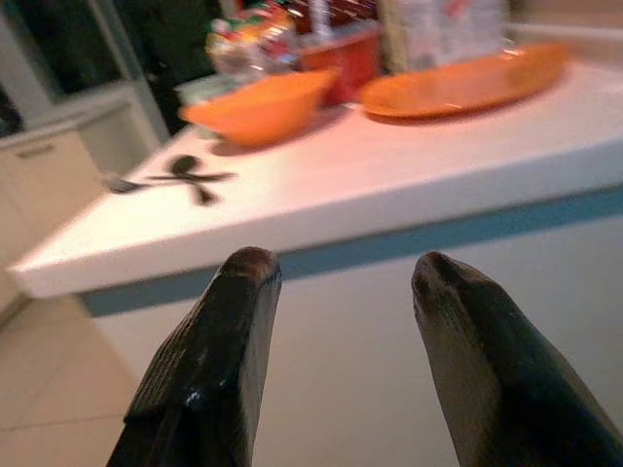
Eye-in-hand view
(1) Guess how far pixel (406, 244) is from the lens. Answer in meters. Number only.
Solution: 0.32
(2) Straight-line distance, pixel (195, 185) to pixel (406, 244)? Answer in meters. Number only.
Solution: 0.24
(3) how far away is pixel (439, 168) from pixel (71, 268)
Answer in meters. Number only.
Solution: 0.31
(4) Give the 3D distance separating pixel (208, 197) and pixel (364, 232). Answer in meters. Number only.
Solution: 0.17
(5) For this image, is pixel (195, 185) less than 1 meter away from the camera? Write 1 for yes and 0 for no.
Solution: 1
